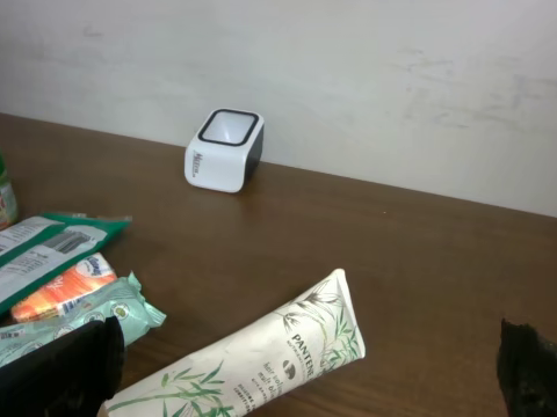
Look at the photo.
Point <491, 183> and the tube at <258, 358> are 492 mm apart.
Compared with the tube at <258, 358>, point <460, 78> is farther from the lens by 270 mm.
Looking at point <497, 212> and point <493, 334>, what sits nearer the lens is point <493, 334>.
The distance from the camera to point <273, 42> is 575 mm.
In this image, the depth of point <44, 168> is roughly 579 mm.
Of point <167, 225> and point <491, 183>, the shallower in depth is point <167, 225>.
